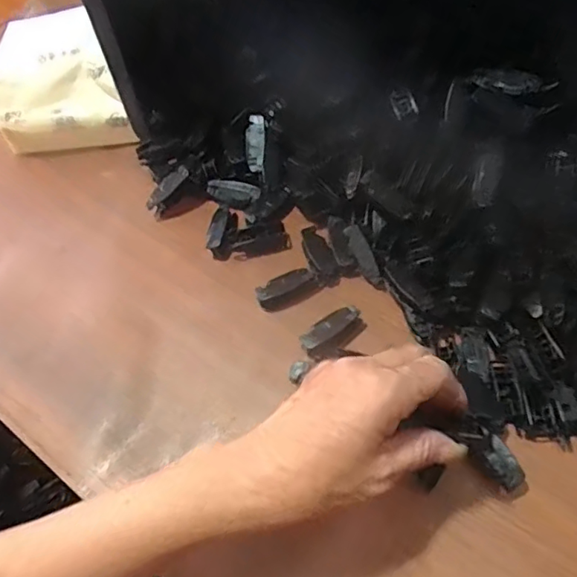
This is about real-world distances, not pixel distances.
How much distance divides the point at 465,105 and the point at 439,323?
166 mm

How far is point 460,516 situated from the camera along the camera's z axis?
1.141ft

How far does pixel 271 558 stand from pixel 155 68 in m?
0.39

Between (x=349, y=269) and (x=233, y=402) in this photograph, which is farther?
(x=349, y=269)

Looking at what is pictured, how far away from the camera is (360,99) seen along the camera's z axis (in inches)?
17.64

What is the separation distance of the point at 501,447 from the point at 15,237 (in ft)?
1.40

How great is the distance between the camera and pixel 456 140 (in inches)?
16.69

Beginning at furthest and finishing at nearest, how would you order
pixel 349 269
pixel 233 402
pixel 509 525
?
pixel 349 269 > pixel 233 402 > pixel 509 525

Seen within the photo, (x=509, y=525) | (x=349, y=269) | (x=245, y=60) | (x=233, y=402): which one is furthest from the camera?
(x=245, y=60)

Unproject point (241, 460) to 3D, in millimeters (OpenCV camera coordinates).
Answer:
(-23, 83, 271)

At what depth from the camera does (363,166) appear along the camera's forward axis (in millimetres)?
445

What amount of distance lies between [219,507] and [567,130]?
1.236ft

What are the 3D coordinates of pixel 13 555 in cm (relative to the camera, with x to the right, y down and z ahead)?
(-12.8, 12.4, 26.2)

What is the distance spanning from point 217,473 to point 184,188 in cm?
29.5

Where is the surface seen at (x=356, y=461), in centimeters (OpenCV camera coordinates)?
(3.2, 8.2, 26.7)

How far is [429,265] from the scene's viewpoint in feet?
1.33

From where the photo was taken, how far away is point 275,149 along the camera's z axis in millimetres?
484

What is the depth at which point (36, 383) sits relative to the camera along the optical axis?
1.351ft

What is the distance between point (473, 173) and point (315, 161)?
12.7cm

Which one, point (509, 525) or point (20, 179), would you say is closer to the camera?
point (509, 525)

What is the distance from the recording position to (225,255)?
465 millimetres

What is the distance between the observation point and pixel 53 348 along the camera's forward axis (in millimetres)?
428

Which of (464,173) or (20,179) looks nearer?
(464,173)
